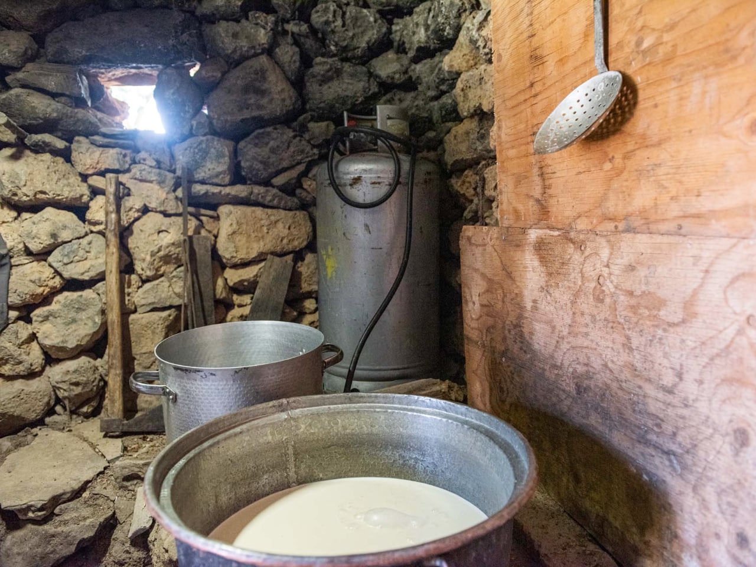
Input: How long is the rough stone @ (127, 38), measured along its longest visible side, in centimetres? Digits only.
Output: 66
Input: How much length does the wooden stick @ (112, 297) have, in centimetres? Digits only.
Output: 101
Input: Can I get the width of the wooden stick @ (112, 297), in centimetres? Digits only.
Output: 6
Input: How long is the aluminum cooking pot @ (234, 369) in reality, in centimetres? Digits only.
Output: 59
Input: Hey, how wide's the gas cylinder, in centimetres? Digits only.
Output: 49
